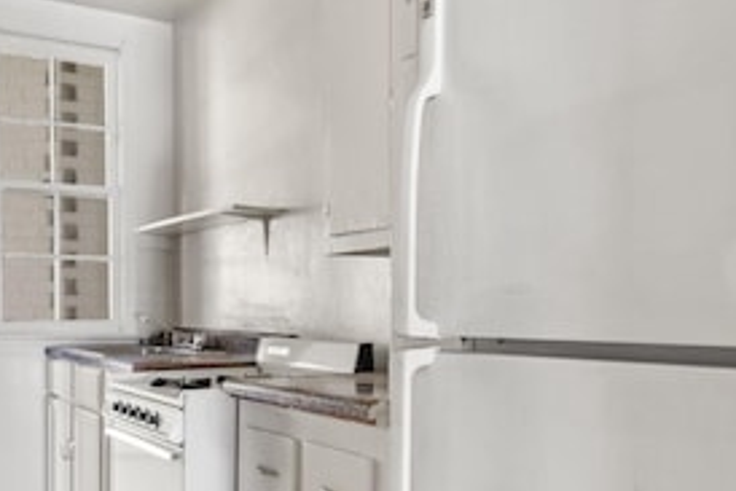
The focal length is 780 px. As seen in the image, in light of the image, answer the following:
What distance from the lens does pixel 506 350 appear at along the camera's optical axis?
3.47 ft

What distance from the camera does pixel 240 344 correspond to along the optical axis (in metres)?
3.30

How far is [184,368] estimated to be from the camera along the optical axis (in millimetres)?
2584

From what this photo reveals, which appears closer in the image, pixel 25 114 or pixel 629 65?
pixel 629 65

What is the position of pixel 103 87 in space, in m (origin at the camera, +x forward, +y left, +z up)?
(3.93, 1.37, 0.81)

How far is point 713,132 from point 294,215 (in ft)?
7.75

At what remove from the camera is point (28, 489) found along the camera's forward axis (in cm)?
342

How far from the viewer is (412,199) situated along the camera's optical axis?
1.19 m

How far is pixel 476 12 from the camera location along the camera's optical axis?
1111mm

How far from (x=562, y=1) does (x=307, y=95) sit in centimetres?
213

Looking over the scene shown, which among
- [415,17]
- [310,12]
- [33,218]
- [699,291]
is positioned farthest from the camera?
[33,218]

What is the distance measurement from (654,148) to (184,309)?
3275mm

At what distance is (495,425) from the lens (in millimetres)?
1024

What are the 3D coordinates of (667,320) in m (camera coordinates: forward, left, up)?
(0.85, -0.30, -0.08)

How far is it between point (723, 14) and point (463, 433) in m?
0.57

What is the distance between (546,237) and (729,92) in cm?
25

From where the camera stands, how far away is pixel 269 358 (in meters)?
2.88

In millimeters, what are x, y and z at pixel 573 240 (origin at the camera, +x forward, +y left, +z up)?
(954, -228, 2)

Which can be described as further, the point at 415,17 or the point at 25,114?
the point at 25,114

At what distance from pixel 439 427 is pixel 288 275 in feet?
6.73

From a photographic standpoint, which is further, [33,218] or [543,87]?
[33,218]

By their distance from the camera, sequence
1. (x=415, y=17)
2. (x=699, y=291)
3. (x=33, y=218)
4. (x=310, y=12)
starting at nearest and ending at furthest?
1. (x=699, y=291)
2. (x=415, y=17)
3. (x=310, y=12)
4. (x=33, y=218)

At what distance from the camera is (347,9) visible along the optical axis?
2.17m
